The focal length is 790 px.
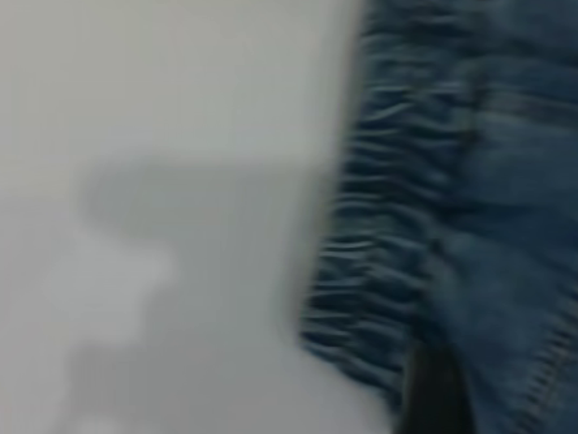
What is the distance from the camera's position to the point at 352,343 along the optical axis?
300 mm

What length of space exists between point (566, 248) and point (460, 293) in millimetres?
46

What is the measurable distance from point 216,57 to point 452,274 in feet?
0.403

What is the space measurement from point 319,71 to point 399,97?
0.111 feet

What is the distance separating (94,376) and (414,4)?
18.5 centimetres

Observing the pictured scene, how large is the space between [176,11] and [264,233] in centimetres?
9.1

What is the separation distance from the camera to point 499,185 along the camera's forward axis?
30.3 cm

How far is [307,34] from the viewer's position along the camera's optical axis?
12.32 inches

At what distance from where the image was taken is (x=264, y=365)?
307mm

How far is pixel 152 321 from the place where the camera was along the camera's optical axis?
11.95 inches

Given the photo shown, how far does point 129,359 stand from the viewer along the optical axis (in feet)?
0.992

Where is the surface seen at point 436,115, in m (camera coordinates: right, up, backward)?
(0.056, 0.039, -0.300)

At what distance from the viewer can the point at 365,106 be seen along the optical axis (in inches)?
11.98

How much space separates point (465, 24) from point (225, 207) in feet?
0.380

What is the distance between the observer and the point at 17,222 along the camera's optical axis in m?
0.300

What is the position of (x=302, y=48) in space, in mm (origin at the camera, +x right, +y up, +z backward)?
(5, 66, -313)

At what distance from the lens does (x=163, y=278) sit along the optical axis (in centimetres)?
30.4

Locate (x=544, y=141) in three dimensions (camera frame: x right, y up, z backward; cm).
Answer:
(9.8, 2.9, -30.2)
